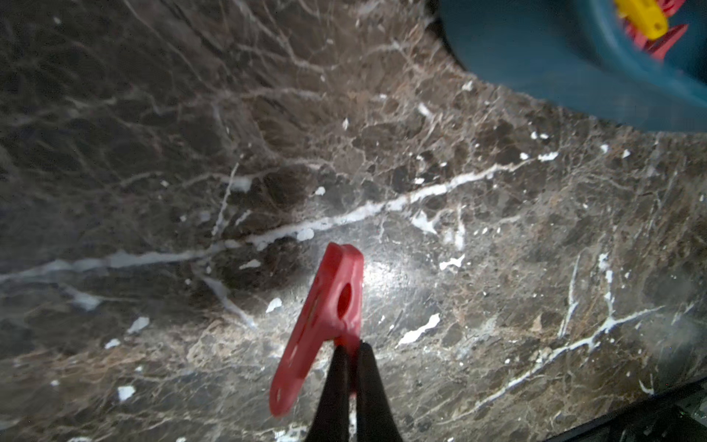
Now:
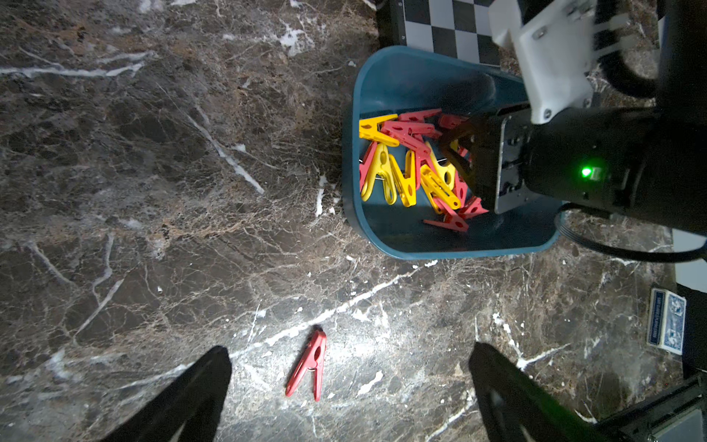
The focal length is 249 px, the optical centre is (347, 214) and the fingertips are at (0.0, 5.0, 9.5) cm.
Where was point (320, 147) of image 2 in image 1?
out of view
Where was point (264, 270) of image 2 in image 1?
[251, 90]
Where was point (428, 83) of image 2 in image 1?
out of view
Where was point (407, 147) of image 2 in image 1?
out of view
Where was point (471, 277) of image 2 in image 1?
[592, 193]
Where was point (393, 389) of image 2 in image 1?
[450, 341]
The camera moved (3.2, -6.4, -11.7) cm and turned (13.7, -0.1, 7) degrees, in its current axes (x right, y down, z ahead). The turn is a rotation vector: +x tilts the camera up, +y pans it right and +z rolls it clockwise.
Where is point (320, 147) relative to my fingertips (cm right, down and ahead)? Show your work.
Match in image 1: out of view, so can't triangulate
Depth by eye: about 24.7 cm
Right of the camera: about -2.7 cm
Down from the camera: about -6.3 cm
Offset = (right, down, depth) - fingertips = (-2.7, -6.3, 24.7) - (0.0, 5.0, 9.5) = (-2.7, -11.3, 15.2) cm
Between the fingers? no
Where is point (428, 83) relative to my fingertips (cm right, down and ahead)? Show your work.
Match in image 1: out of view, so can't triangulate
Depth by eye: about 24.7 cm
Right of the camera: about 8.1 cm
Down from the camera: about -12.3 cm
Offset = (right, down, depth) - fingertips = (8.1, -12.3, 24.7) - (0.0, 5.0, 9.5) = (8.1, -17.3, 15.2) cm
Between the fingers? no
